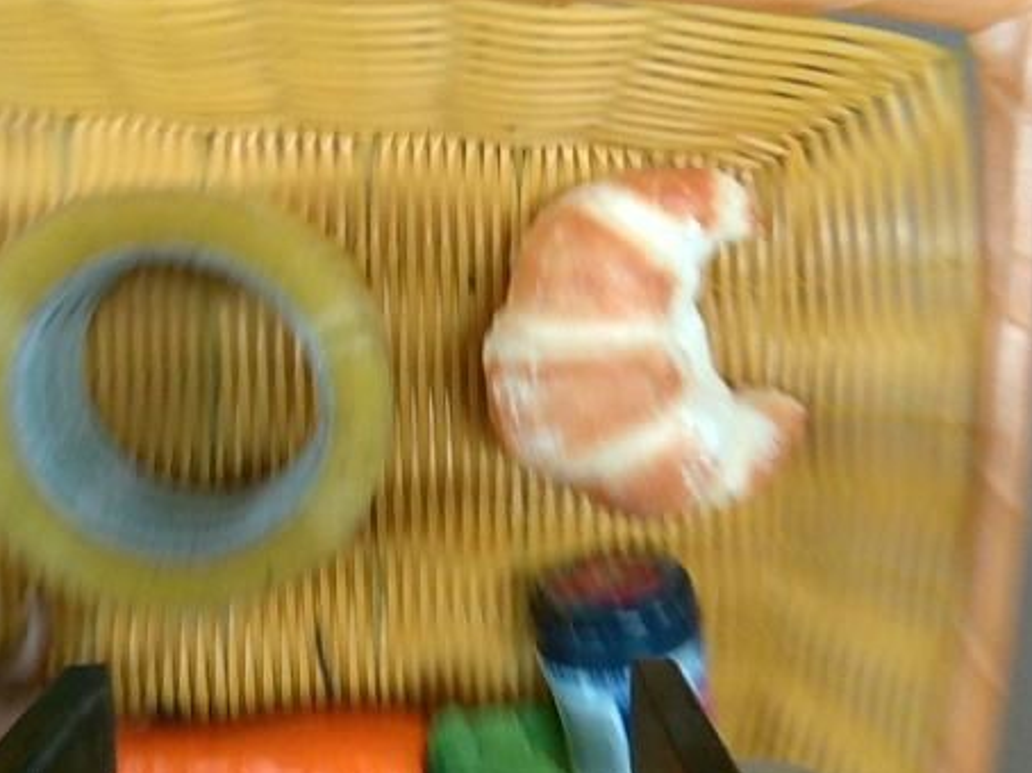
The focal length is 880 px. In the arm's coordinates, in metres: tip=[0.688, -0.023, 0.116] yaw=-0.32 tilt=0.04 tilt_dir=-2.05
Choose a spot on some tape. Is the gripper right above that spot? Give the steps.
Tape: at (169, 403)
Where the gripper would land: (396, 488)
Gap right in the picture ~ -0.068 m
Gap up in the picture ~ 0.028 m
Picture right, in the arm's axes = (cos(yaw), sin(yaw)) = (cos(-0.32), sin(-0.32)) = (0.949, -0.315)
Picture up, in the arm's axes = (-sin(yaw), cos(yaw)) = (0.315, 0.949)
Move = gap right * picture right + gap up * picture up = -0.068 * (0.949, -0.315) + 0.028 * (0.315, 0.949) = (-0.056, 0.048) m
Goal = tip + move = (0.688, -0.023) + (-0.056, 0.048) = (0.632, 0.025) m
Distance to move = sqrt((-0.056)**2 + 0.048**2) = 0.074 m
Lined up (within 0.02 m)? 0.074 >= 0.02, so no
